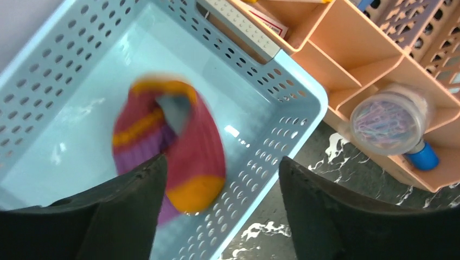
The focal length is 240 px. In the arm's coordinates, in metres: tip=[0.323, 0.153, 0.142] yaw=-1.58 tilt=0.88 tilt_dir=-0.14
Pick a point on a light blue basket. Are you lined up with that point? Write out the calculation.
Light blue basket: at (104, 41)
Spot straight below the gripper: (206, 147)
Offset right in the image ≈ -0.104 m
Offset up in the image ≈ 0.106 m
Image right, in the arm's axes = (cos(yaw), sin(yaw)) = (cos(-1.58), sin(-1.58)) = (-0.009, -1.000)
Image up, in the arm's axes = (-sin(yaw), cos(yaw)) = (1.000, -0.009)
Move = offset right * image right + offset up * image up = -0.104 * (-0.009, -1.000) + 0.106 * (1.000, -0.009) = (0.107, 0.103) m
Target = tip + move = (0.323, 0.153) + (0.107, 0.103) = (0.430, 0.256) m
Distance to move = sqrt(0.107^2 + 0.103^2) = 0.149 m
Lined up (within 0.02 m)? 0.149 >= 0.02, so no
